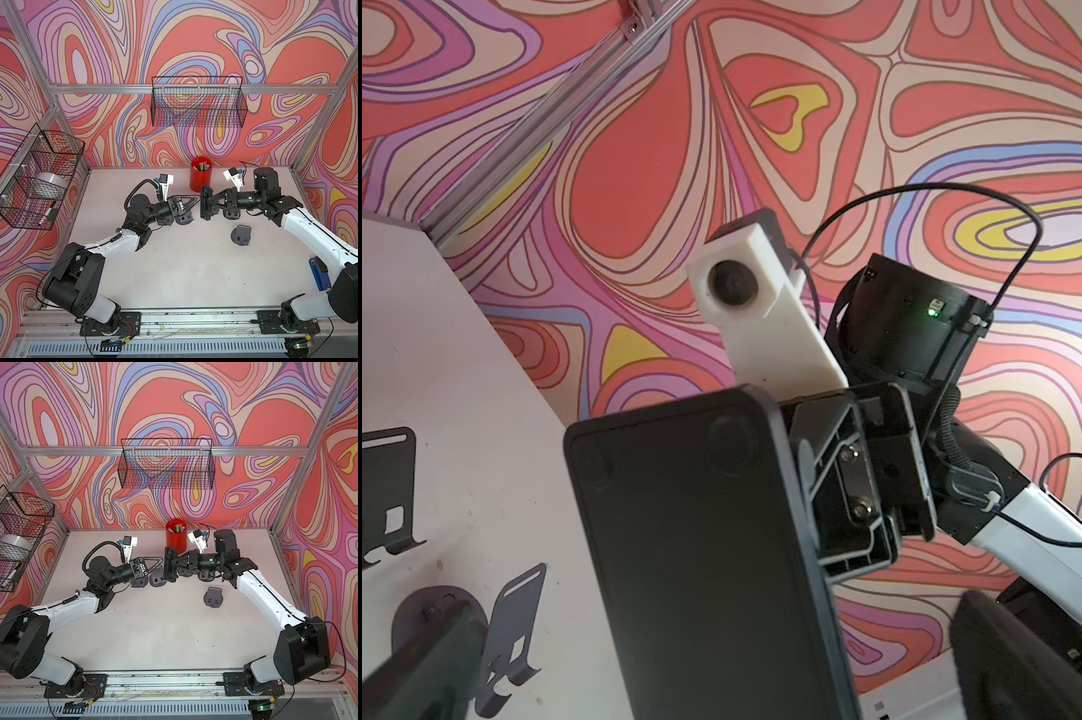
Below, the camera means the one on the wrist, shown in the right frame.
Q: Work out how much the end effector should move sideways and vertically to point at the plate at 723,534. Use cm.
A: right: 0.6 centimeters, up: 0.1 centimeters
